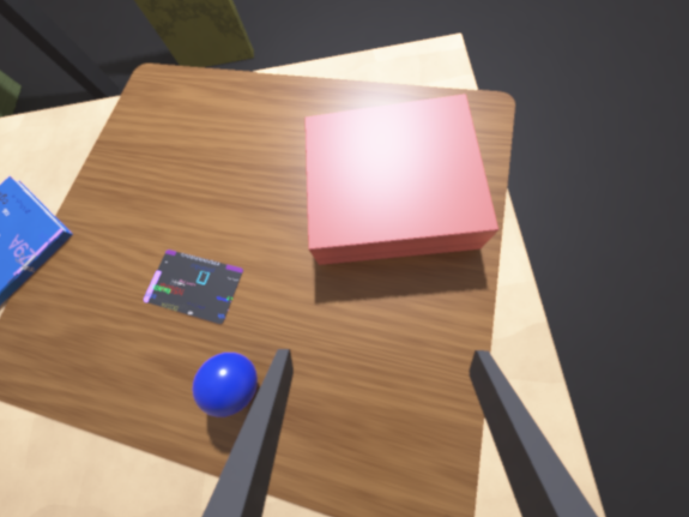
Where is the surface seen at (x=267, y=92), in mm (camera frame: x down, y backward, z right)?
(-190, -338, -88)

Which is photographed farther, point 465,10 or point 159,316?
point 465,10

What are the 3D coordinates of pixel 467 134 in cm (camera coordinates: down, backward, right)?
(-10.2, -23.9, 10.3)

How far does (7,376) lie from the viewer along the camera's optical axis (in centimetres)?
26.7

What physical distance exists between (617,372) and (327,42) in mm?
1602

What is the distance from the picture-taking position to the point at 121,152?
337 mm

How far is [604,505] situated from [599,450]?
121 mm

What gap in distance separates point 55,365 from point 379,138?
359 millimetres

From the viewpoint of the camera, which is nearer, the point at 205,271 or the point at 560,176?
the point at 205,271

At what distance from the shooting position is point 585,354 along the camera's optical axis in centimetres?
78.4

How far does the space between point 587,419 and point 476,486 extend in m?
0.821

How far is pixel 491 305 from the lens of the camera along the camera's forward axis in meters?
0.233

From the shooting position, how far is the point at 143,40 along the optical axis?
1461 mm

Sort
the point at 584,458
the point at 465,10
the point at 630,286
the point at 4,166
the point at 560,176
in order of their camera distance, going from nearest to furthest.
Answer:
the point at 584,458 < the point at 4,166 < the point at 630,286 < the point at 560,176 < the point at 465,10

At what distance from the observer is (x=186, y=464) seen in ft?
0.734

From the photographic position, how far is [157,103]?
0.355 m

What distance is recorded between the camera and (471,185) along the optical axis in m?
0.224
